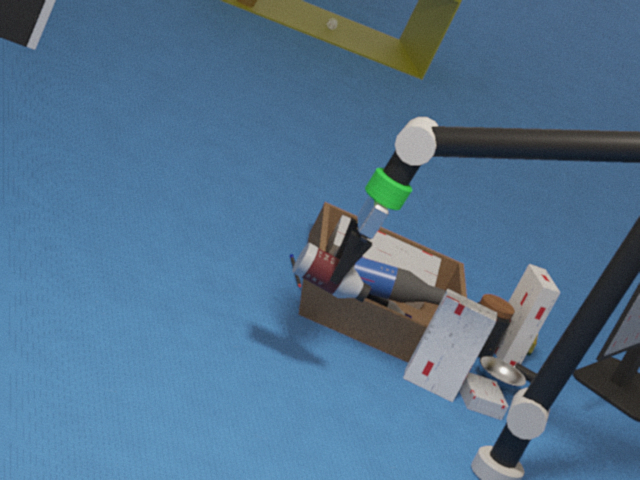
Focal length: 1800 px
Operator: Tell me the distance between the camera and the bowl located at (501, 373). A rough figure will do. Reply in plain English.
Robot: The bowl located at (501, 373) appears at a camera distance of 3.3 m.
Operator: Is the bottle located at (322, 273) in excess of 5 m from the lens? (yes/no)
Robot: no
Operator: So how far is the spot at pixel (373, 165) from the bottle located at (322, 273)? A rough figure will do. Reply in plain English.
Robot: As the crow flies, the spot at pixel (373, 165) to the bottle located at (322, 273) is 1.3 m.
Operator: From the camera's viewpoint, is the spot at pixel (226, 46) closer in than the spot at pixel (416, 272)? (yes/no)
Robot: no
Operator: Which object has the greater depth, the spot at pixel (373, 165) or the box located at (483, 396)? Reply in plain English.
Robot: As for the spot at pixel (373, 165) and the box located at (483, 396), the farther away is the spot at pixel (373, 165).
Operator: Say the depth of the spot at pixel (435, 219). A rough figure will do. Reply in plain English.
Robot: In this image, the depth of the spot at pixel (435, 219) is roughly 3.9 m.
